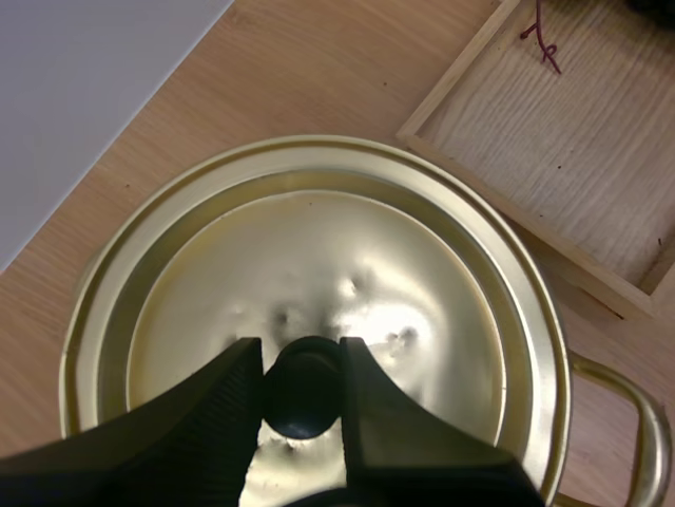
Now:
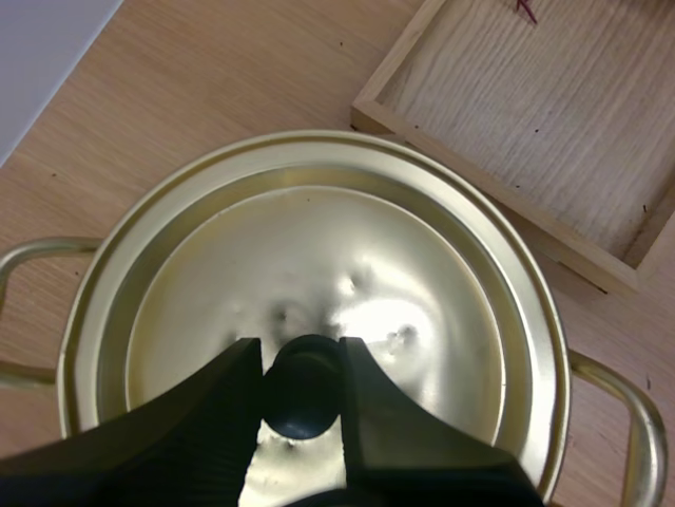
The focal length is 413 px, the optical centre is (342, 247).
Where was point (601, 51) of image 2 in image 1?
[620, 99]
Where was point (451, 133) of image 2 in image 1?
[482, 166]
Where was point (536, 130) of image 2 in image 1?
[559, 166]
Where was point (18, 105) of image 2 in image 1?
[104, 125]
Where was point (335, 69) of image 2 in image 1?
[380, 105]
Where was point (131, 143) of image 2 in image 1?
[196, 161]
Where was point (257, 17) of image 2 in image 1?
[313, 58]
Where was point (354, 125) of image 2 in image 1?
hidden
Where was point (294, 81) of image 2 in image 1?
[343, 115]
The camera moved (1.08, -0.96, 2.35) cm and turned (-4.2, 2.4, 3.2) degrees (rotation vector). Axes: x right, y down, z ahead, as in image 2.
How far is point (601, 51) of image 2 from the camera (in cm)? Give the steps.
Match in image 1: (620, 99)
Lens distortion: small
With the camera's turn undone = (620, 99) rotated by (4.2, -2.4, -3.2) degrees = (594, 53)
Disparity in x = 594 - 601 = -7 px, too small to triangulate
Depth ~ 21.2 cm
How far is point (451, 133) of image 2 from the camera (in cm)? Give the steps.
Match in image 1: (482, 166)
Lens distortion: small
With the camera's turn undone = (482, 166) rotated by (4.2, -2.4, -3.2) degrees = (460, 128)
Disparity in x = 460 - 451 = 9 px, too small to triangulate
Depth ~ 21.0 cm
